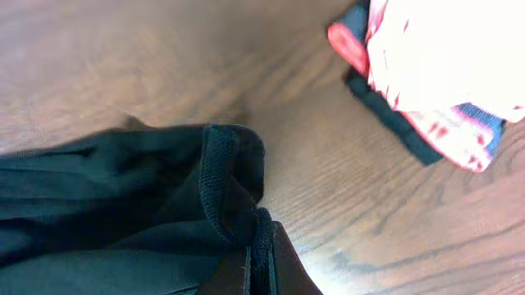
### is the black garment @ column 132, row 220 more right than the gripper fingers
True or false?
false

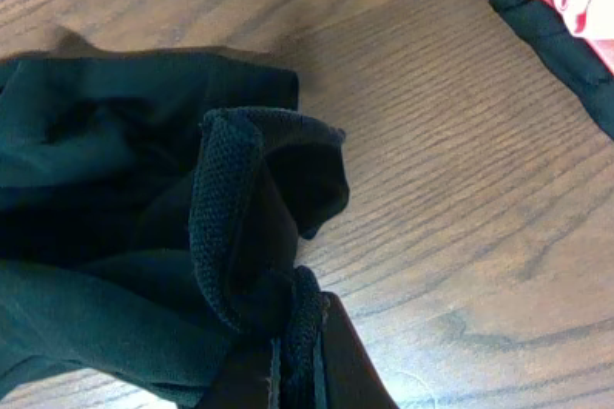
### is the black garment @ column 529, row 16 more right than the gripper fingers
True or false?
true

